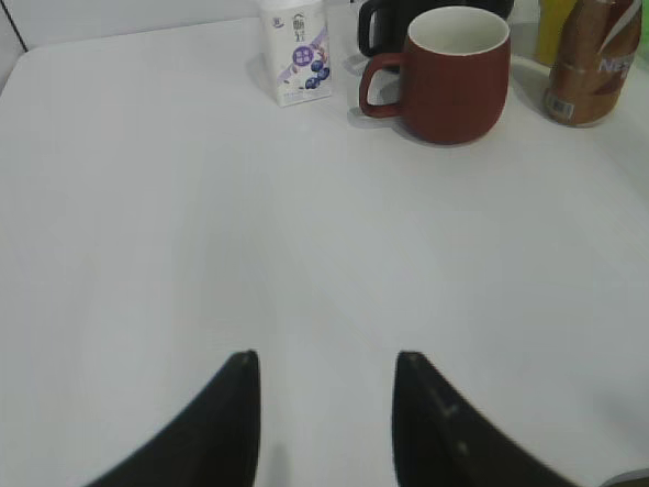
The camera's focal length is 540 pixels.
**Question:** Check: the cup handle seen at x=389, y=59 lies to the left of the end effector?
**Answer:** nope

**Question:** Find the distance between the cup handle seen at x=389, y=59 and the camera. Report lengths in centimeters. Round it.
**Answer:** 44 centimetres

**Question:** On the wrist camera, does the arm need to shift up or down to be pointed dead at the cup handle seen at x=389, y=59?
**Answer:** up

